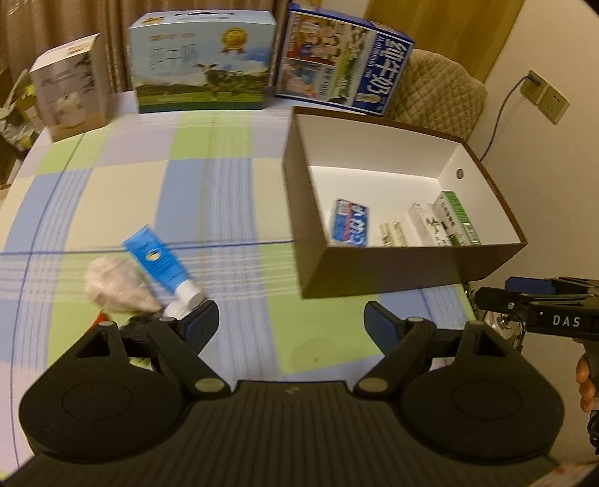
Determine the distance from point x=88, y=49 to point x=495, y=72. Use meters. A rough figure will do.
1.10 meters
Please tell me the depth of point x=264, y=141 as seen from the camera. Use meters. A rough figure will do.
0.50 meters
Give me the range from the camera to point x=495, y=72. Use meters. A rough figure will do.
0.62 meters
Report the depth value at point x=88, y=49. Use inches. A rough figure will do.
12 inches
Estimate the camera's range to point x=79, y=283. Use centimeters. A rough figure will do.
29 centimeters
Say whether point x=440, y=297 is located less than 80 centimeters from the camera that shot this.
Yes
